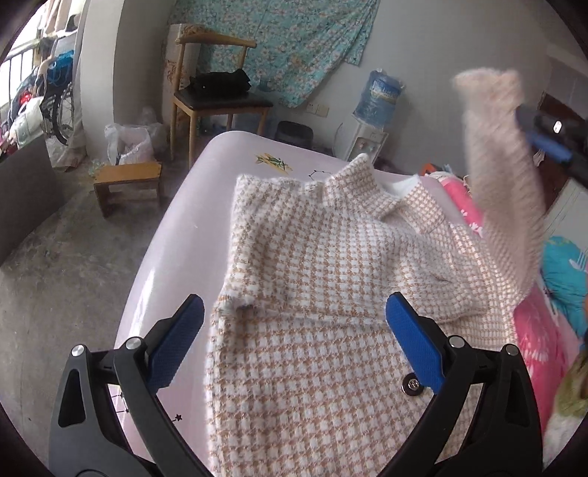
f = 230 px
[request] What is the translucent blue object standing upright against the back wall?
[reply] It is a large water bottle.
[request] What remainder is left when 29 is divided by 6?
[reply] The remainder is 5.
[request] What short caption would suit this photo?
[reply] Robot gripper handling a knitted garment
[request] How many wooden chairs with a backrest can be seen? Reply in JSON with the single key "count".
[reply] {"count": 1}
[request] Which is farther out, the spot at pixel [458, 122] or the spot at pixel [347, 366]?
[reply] the spot at pixel [458, 122]
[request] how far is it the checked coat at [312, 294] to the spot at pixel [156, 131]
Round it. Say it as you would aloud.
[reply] one hundred thirty centimetres
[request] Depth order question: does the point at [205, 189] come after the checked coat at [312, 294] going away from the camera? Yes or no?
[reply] yes
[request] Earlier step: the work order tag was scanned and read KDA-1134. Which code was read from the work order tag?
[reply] The work order tag read KDA-1134.
